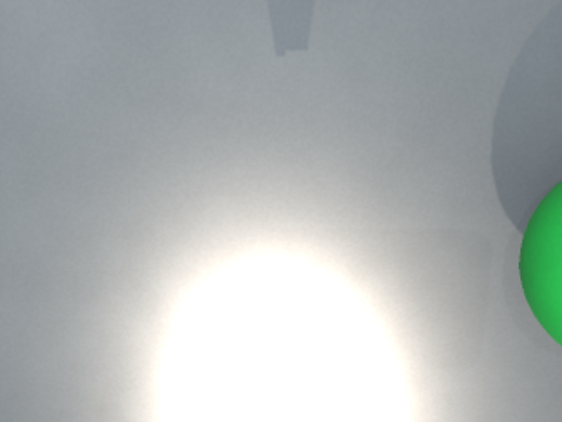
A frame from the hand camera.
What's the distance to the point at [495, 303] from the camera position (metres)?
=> 0.177 metres
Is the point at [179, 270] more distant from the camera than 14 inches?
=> no
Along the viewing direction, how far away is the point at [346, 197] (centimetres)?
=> 16.0 centimetres
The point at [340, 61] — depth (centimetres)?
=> 14.8 centimetres
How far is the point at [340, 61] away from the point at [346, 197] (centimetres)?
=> 2.9 centimetres
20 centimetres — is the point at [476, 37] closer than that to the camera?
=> yes
